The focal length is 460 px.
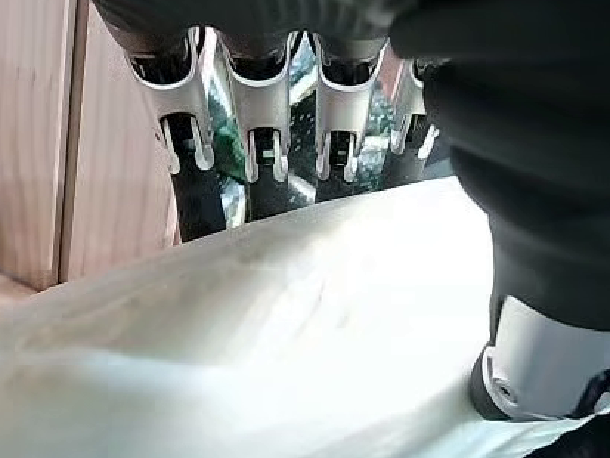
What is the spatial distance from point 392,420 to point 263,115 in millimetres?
102

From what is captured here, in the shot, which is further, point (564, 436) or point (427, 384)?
point (564, 436)

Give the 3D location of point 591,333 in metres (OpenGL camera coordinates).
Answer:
(0.047, -0.017, -0.075)

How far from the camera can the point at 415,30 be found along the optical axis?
2.63 inches

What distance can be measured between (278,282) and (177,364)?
36mm

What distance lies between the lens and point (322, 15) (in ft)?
0.260

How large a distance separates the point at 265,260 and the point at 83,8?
253mm

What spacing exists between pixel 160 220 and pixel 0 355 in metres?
0.187

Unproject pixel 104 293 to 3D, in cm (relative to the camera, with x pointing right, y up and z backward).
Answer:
(-5.4, -1.8, -12.5)

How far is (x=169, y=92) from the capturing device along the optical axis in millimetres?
130

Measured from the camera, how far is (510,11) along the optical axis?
0.056 m

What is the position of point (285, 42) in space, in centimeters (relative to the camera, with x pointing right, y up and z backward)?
(-0.5, 5.1, -13.4)

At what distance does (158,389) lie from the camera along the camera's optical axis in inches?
4.64

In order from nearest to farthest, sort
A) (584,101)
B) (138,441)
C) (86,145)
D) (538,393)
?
(584,101) < (538,393) < (138,441) < (86,145)

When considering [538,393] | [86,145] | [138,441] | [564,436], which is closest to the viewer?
[538,393]

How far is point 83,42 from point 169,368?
0.843ft

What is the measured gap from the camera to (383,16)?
7.1cm

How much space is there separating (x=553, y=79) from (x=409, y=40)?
0.067ft

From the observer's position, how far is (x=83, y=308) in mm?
122

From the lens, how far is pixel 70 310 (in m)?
0.121

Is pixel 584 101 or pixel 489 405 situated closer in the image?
pixel 584 101

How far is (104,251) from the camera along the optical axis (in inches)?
12.28
